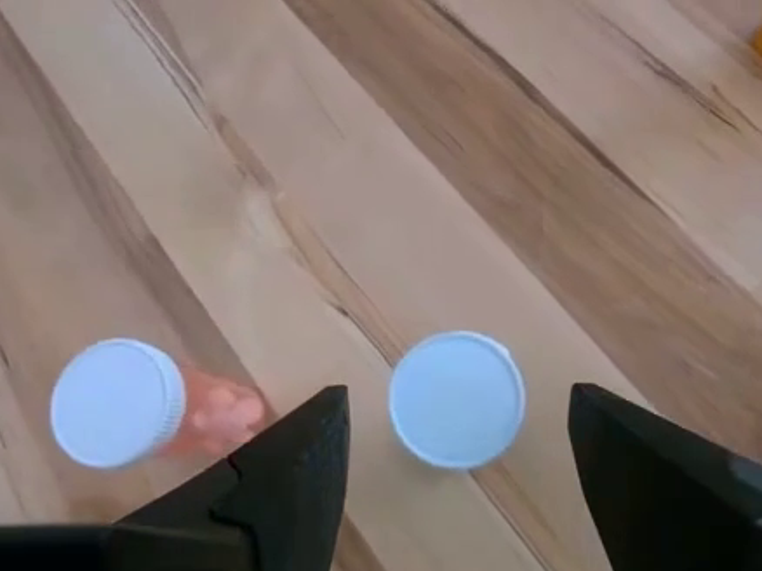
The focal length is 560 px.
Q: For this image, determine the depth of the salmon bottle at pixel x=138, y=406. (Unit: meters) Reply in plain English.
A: Somewhere near 0.112 meters.
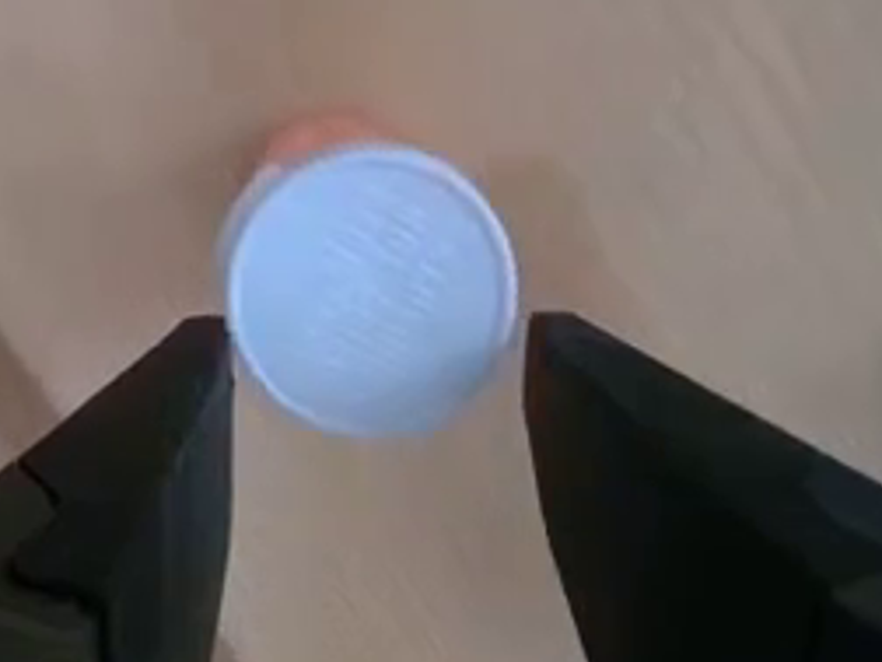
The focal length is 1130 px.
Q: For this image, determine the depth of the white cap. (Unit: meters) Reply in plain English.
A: Somewhere near 0.098 meters.
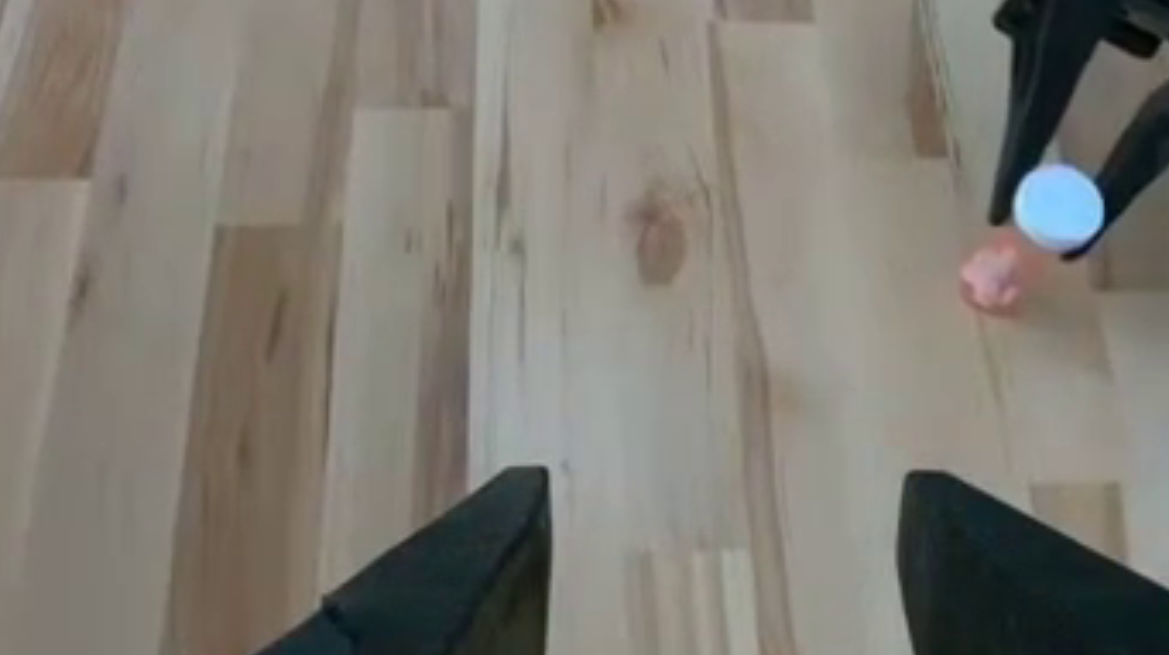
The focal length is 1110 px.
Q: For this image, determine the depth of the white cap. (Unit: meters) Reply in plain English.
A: Somewhere near 0.338 meters.
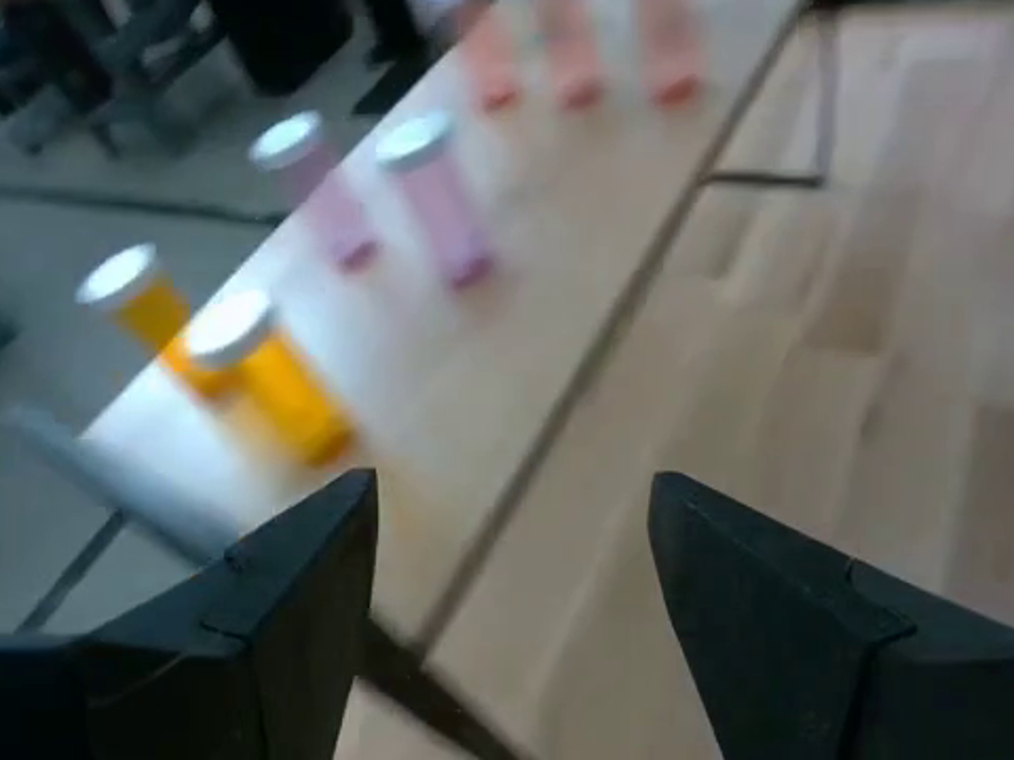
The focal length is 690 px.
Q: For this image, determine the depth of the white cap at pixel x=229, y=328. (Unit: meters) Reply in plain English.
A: Somewhere near 0.197 meters.
